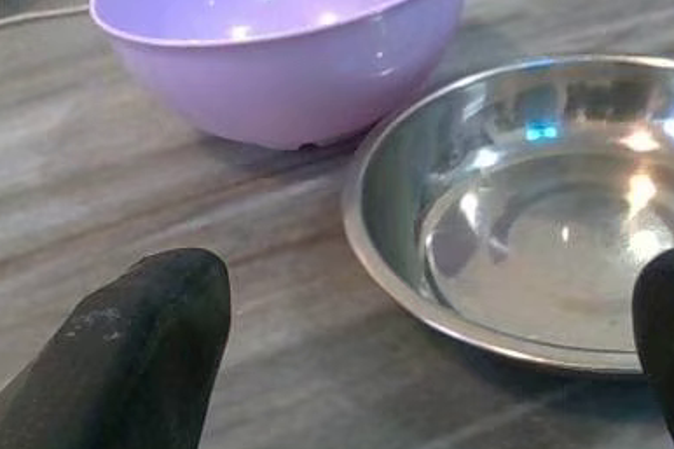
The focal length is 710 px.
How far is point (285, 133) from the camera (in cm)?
24.7
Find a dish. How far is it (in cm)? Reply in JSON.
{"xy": [617, 205], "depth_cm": 22.2}
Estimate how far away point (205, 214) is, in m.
0.25
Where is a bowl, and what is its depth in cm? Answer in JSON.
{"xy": [281, 14], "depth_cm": 31.1}
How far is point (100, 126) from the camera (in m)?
0.32
